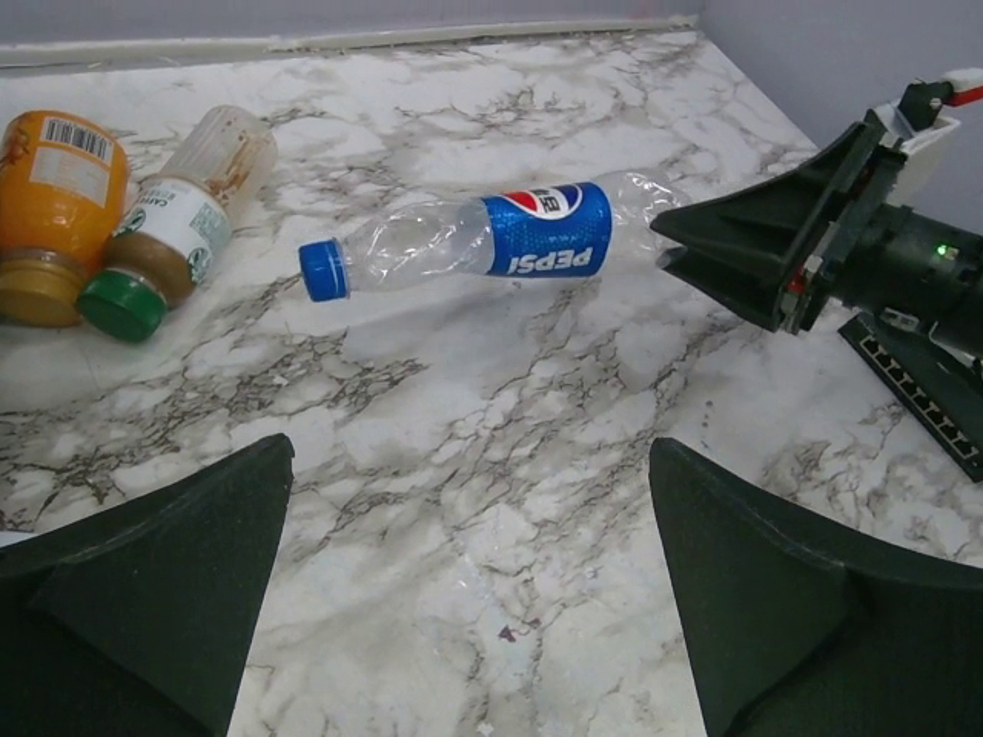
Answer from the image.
Q: If the orange bottle at 63,168 is tapped gently on its right side as the camera sees it, so it shifts a bit, are the blue label at 550,231 and the orange bottle at 63,168 further apart or closer together afterwards?
Options: further apart | closer together
A: further apart
Q: Picture this frame reflected across its horizontal center line. On which side of the orange bottle at 63,168, right or left, does the blue label at 550,231 land?
Options: right | left
A: right
